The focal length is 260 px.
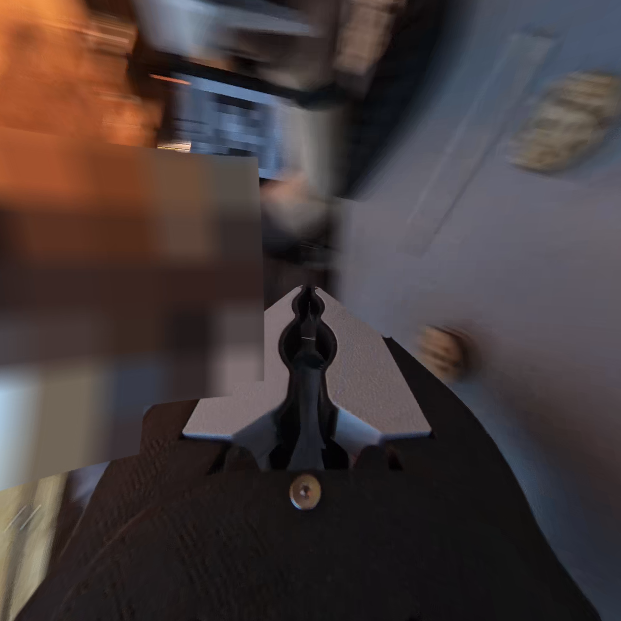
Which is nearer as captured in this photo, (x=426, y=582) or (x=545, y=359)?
(x=426, y=582)

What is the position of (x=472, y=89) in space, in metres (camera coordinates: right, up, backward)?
(0.083, 0.113, -0.133)

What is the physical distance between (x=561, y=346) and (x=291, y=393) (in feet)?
0.290

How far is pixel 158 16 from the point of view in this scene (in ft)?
0.260

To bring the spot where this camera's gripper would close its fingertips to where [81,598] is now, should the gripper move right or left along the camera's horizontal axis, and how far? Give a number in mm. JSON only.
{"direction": "left", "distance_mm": 32}

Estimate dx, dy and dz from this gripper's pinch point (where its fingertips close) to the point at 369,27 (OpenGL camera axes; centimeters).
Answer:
(4.6, 20.2, -4.5)

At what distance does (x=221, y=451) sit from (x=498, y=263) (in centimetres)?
12.3

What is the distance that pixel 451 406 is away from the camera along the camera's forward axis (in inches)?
2.79

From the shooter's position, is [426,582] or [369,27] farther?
[369,27]

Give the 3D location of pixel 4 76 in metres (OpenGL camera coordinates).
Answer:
(-3.303, 2.529, -2.811)

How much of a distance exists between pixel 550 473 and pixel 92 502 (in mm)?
127

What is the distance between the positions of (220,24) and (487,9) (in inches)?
5.36

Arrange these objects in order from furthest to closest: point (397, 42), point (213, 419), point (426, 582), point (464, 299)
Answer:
point (397, 42) → point (464, 299) → point (213, 419) → point (426, 582)

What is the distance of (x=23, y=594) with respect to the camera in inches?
106.61

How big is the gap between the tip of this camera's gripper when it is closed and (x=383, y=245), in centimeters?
9.1

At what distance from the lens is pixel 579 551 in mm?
77

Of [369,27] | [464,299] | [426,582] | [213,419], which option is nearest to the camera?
[426,582]

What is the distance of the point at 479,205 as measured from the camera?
0.122 meters

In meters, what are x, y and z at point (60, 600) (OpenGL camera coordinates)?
(-0.039, -0.045, -0.041)

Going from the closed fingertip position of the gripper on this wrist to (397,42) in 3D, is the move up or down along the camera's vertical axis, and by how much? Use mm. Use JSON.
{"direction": "up", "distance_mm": 165}

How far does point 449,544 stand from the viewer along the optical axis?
4.4cm

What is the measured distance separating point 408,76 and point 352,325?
6.89 inches

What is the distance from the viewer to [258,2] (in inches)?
3.62

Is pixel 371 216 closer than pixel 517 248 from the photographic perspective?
No

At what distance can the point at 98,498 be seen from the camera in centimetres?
5.3

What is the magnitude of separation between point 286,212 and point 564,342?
1.222 ft

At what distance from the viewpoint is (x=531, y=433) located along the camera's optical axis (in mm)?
91
